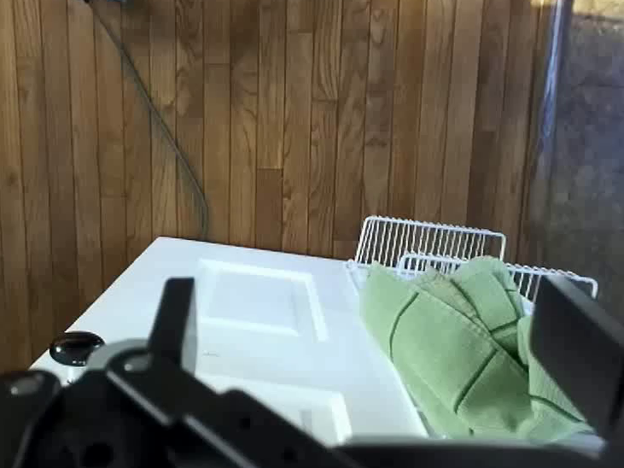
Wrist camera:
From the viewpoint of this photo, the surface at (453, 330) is 0.562 m away.
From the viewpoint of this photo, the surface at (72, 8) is 1.254 m away.
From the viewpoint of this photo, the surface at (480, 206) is 1.383 m away.
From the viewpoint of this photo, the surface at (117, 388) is 0.107 m away.
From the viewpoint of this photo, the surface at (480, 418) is 0.534 m away.
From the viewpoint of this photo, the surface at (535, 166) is 1.374 m away.
